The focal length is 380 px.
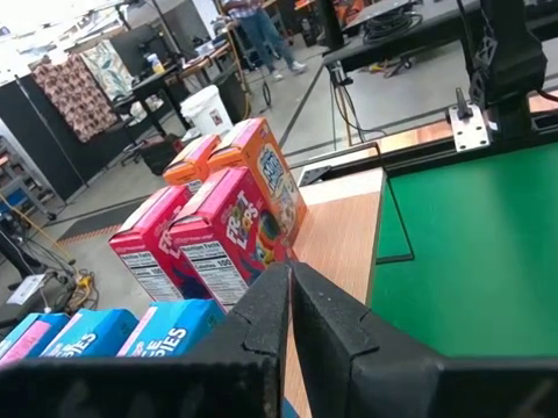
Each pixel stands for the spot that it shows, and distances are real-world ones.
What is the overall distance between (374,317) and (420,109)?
10.531 feet

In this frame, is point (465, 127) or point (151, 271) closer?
point (151, 271)

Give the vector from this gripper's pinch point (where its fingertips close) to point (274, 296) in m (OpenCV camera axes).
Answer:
(-0.004, -0.001, -0.029)

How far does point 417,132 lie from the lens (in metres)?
0.797

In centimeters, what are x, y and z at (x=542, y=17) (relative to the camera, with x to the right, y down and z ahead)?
(57.8, -42.1, 86.5)

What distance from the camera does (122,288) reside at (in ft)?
8.449

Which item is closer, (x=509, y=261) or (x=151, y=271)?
(x=151, y=271)

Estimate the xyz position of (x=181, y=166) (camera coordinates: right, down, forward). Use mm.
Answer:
(-98, -43, 373)

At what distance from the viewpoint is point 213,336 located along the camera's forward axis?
64mm

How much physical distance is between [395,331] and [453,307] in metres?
0.422

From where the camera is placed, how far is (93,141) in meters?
5.192

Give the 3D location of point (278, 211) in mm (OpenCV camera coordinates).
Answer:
(-1, 3, 382)

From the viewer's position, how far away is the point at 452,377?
36mm

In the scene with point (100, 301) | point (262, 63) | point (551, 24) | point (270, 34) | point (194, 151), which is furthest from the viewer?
point (262, 63)

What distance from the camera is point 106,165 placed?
539.0 cm

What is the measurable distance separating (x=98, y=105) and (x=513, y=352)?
5656mm

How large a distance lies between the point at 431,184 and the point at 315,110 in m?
3.359

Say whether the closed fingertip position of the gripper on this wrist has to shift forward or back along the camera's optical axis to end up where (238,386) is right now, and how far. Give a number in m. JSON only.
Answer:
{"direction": "back", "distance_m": 0.075}

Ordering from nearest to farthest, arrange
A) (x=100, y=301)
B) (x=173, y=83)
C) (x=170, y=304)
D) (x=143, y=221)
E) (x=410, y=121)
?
(x=170, y=304), (x=143, y=221), (x=100, y=301), (x=410, y=121), (x=173, y=83)

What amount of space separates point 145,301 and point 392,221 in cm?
208.3

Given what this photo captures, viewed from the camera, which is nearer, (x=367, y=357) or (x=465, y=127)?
(x=367, y=357)

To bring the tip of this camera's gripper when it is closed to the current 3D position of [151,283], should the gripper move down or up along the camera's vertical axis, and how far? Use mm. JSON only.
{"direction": "down", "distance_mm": 43}

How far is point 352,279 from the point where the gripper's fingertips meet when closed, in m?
0.226

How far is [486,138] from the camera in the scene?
0.652 meters

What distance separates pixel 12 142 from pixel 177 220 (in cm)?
533.7

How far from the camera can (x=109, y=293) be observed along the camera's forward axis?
2.607 meters

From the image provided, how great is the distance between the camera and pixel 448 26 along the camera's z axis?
950 millimetres
